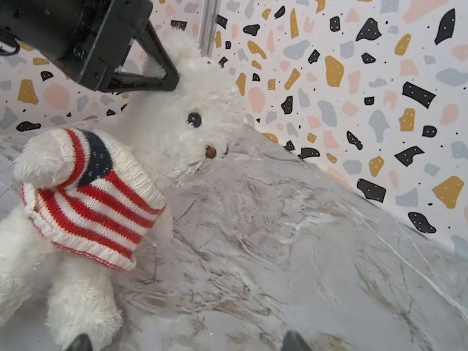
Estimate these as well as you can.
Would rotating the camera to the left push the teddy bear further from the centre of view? no
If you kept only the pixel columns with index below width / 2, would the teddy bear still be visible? yes
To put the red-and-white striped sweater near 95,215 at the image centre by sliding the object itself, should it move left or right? right
